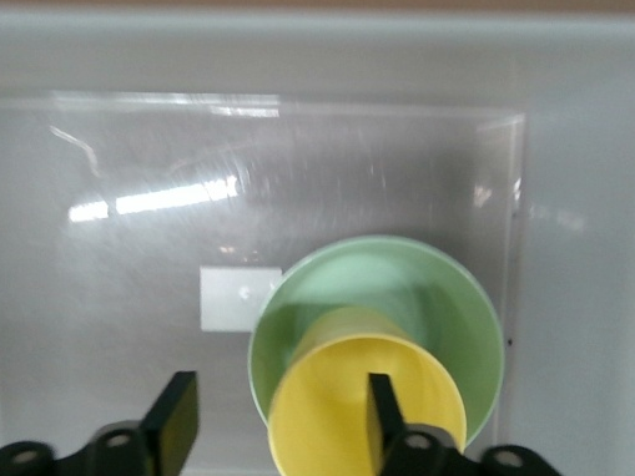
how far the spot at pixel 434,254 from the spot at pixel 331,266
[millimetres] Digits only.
61
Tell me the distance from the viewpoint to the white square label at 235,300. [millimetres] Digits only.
269
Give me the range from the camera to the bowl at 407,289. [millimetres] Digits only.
266
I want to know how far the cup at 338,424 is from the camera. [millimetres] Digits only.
242
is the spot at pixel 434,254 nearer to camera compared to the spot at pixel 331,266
yes
